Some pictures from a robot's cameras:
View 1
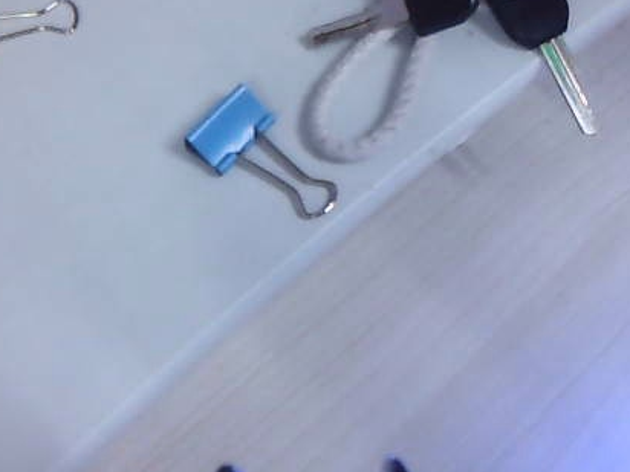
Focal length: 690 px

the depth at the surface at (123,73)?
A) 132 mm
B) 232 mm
B
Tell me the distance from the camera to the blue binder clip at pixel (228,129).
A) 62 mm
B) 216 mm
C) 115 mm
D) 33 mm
B
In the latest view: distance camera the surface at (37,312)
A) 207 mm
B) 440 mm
A
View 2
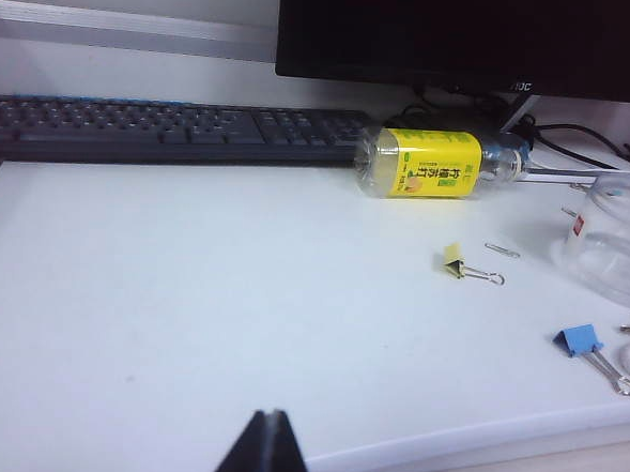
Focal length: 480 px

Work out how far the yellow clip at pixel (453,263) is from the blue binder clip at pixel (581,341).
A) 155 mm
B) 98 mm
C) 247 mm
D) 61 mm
B
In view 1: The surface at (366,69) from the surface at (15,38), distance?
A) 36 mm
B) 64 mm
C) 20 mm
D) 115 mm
D
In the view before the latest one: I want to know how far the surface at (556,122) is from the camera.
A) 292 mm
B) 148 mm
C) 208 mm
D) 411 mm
A
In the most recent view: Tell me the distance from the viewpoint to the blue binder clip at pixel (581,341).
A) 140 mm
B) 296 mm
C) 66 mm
B
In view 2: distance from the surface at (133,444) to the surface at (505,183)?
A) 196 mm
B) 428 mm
B
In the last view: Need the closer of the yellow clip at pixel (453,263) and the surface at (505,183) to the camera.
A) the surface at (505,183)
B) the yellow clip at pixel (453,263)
B
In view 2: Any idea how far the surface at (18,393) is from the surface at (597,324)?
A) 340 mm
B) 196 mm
A
